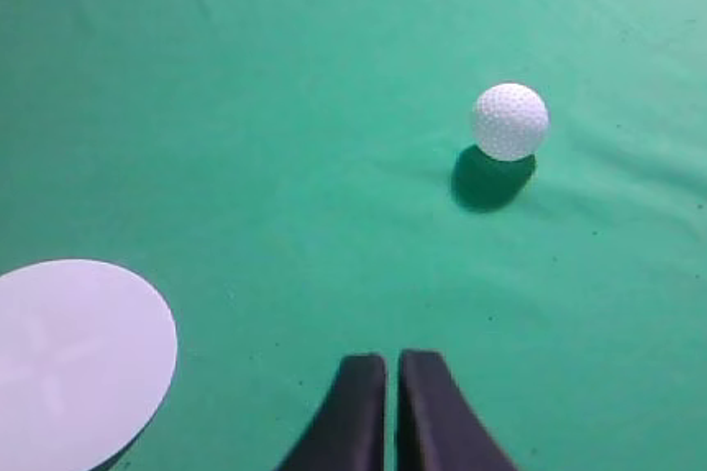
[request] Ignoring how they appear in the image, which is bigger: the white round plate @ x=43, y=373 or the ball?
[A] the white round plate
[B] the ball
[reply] A
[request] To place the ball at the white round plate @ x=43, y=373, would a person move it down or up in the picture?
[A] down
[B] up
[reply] A
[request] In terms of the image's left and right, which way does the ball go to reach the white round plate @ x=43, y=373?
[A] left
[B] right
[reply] A
